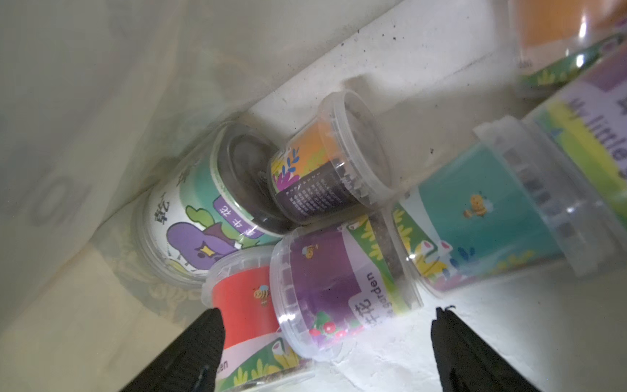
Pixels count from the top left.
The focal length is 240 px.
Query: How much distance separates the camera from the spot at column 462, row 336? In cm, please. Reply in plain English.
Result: It's 7.4 cm away.
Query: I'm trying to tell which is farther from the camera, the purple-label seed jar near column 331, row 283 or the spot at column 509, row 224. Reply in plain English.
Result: Farther: the purple-label seed jar near column 331, row 283
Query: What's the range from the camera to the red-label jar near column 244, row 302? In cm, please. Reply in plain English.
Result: Its depth is about 13.2 cm.
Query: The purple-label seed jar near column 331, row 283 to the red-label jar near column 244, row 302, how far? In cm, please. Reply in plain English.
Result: Around 4.9 cm.
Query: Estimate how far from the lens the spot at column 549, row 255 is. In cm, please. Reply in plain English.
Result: Approximately 9.0 cm.
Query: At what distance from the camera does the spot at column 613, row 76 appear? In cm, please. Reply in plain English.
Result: The spot at column 613, row 76 sits about 7.1 cm away.
